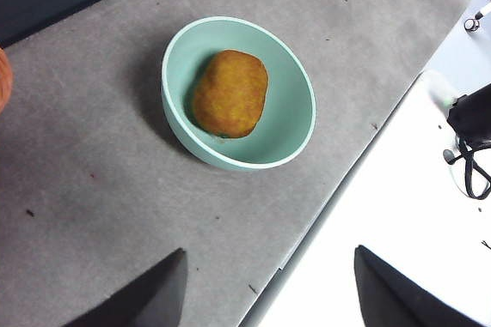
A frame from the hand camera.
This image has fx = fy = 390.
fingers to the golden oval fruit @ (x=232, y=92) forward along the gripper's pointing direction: 18.2 centimetres
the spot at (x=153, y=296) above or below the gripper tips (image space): below
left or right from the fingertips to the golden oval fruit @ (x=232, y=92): left
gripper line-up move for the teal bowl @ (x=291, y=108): right: 1.5 centimetres / up: 0.2 centimetres
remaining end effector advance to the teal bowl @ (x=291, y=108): 21.3 centimetres
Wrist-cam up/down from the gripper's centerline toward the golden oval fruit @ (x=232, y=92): up
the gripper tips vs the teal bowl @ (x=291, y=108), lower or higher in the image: lower
